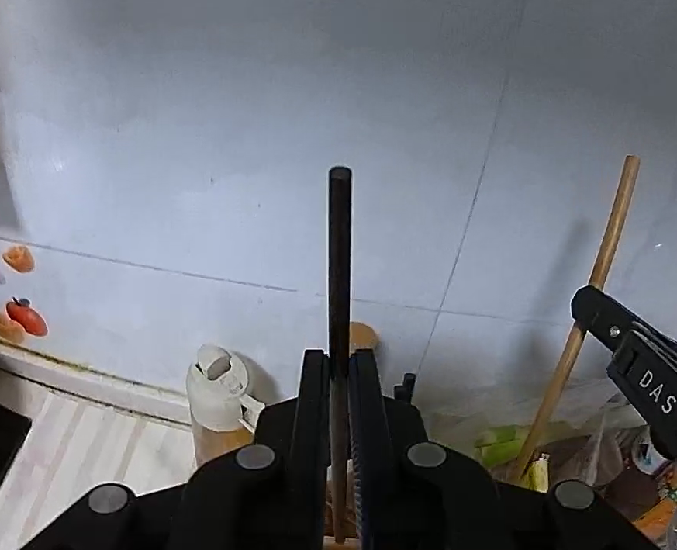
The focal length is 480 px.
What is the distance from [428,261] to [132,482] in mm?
383

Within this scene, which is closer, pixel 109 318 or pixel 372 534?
pixel 372 534

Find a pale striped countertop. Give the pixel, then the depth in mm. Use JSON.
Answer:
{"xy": [76, 457], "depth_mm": 450}

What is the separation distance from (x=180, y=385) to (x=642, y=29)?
518mm

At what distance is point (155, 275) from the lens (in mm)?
385

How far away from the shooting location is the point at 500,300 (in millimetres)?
362

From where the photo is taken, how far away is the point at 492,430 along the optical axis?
0.409 meters

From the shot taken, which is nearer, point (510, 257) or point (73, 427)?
point (510, 257)

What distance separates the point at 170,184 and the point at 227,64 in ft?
0.338

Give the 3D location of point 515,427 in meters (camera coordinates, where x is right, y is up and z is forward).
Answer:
(0.163, -0.143, 0.406)

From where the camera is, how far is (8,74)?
273 millimetres

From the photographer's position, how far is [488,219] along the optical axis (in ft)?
1.043

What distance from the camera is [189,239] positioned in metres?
0.356

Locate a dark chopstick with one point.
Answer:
(340, 269)

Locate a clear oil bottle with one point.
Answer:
(219, 402)

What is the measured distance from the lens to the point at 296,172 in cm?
31.0

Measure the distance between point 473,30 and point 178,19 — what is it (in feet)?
0.578

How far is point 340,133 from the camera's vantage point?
0.289 m

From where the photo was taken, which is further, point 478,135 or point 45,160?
point 45,160

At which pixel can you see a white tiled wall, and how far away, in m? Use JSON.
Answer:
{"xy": [332, 21], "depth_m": 0.243}

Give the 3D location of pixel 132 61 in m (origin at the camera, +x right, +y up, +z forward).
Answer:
(-0.134, 0.137, 0.266)
